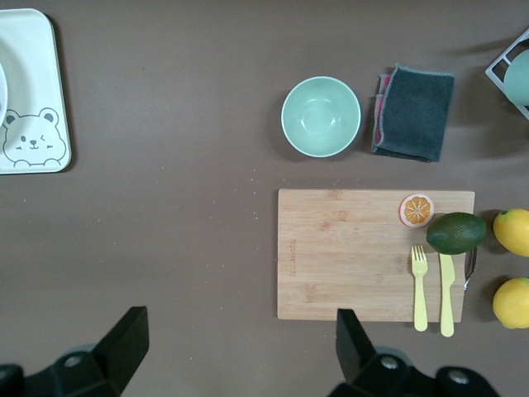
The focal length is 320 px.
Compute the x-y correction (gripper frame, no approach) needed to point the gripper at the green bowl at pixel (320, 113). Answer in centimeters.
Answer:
right by 10.2cm; up by 15.8cm
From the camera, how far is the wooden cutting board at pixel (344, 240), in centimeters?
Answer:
55.4cm
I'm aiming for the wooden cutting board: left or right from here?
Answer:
right
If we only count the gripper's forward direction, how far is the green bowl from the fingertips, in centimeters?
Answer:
37.8cm
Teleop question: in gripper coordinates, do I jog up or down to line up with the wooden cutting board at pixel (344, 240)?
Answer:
down
